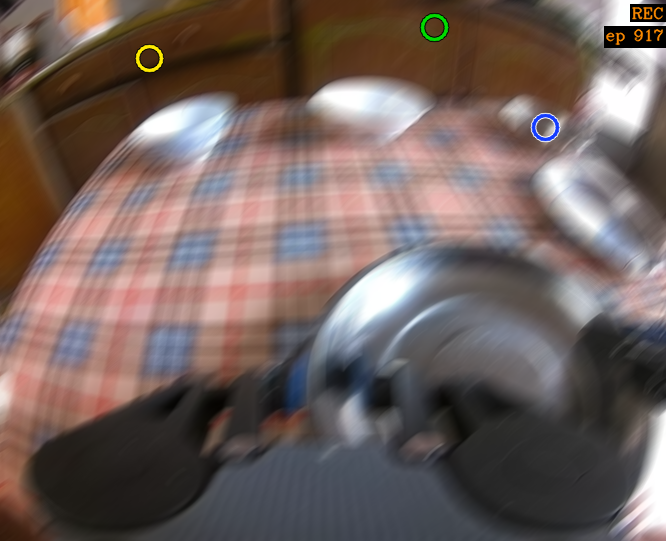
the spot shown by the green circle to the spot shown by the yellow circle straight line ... 63.3cm
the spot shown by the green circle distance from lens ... 47.2cm
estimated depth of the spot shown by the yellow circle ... 46.4cm
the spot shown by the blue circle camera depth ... 42.7cm
